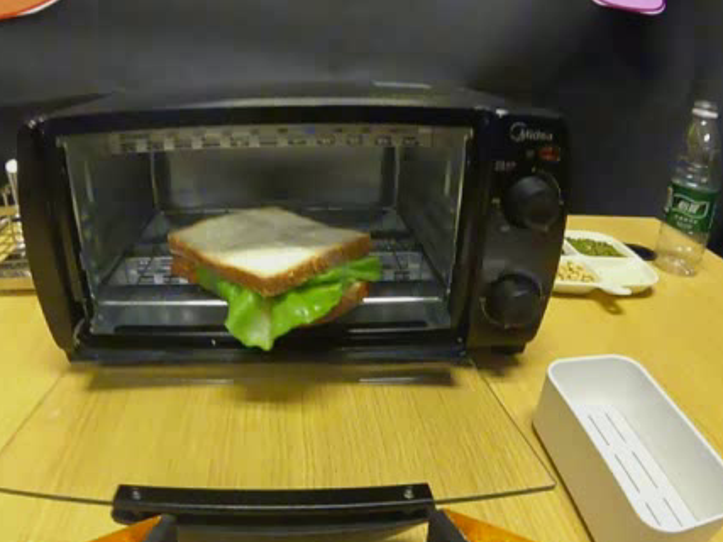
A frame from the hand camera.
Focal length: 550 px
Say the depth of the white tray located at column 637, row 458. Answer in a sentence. From where the picture was taken, the white tray located at column 637, row 458 is about 263 millimetres away.
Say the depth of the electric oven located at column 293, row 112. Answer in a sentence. From where the picture was taken, the electric oven located at column 293, row 112 is about 277 millimetres away.
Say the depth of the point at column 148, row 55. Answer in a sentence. From where the picture was taken, the point at column 148, row 55 is about 613 millimetres away.
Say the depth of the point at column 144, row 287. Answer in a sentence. From where the picture was taken, the point at column 144, row 287 is about 372 millimetres away.
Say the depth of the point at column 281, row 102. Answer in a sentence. From where the picture was taken, the point at column 281, row 102 is about 277 millimetres away.
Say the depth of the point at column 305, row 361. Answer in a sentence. From where the picture was taken, the point at column 305, row 361 is about 363 millimetres away.
